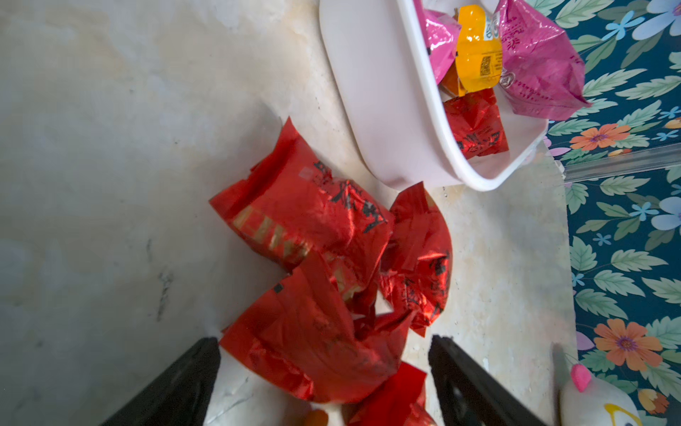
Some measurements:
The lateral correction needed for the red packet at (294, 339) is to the left.
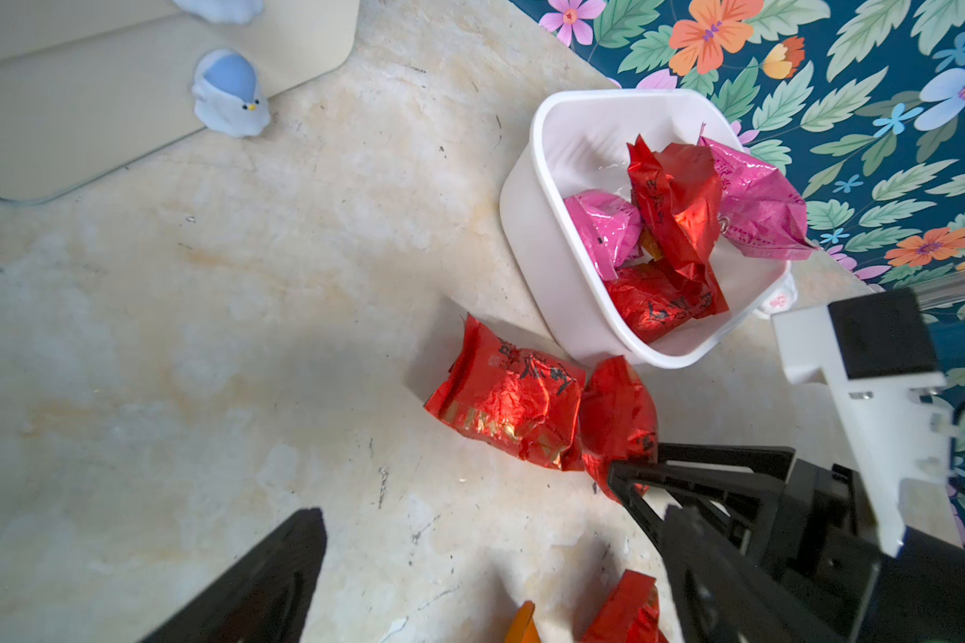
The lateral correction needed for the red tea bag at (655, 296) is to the right.
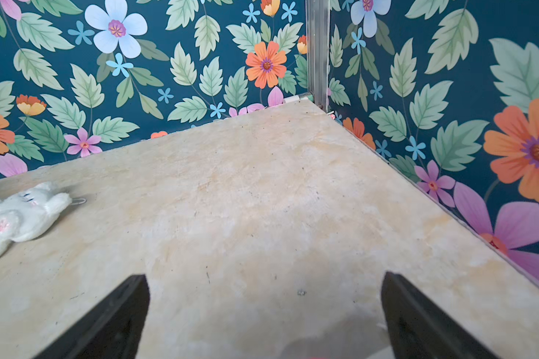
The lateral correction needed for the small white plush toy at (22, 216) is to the left.
